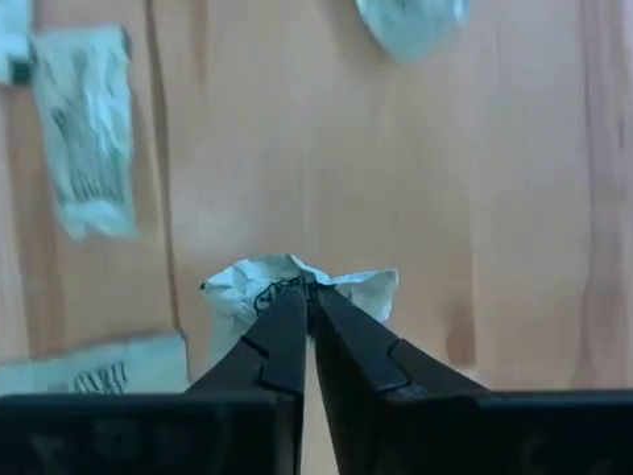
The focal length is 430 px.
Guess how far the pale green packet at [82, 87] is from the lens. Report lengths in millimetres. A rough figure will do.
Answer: 114 mm.
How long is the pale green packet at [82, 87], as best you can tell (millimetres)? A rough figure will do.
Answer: 54 mm.
